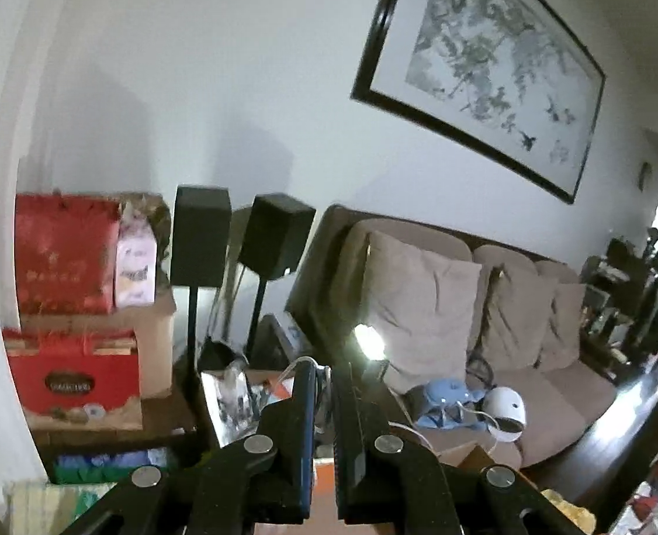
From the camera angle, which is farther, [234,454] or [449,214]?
[449,214]

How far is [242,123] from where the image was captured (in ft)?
3.33

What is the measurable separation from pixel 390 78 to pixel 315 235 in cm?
62.9

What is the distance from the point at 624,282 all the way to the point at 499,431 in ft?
7.13

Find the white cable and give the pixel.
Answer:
(306, 359)

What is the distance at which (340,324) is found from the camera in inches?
45.21

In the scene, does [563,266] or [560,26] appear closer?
[560,26]

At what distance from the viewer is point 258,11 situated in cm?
87.5

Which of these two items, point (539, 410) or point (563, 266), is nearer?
point (539, 410)

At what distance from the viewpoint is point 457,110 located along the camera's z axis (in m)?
1.29

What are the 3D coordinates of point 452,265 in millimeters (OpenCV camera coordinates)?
(460, -11, 1297)

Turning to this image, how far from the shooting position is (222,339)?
50.71 inches

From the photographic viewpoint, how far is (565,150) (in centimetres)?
168.3

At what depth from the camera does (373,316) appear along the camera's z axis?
111.8cm

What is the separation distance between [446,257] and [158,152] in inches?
41.35

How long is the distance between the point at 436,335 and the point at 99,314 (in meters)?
1.05

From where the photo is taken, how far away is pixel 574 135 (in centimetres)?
167.7

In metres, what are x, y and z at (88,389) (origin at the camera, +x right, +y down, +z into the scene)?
(-0.506, 0.252, 0.604)
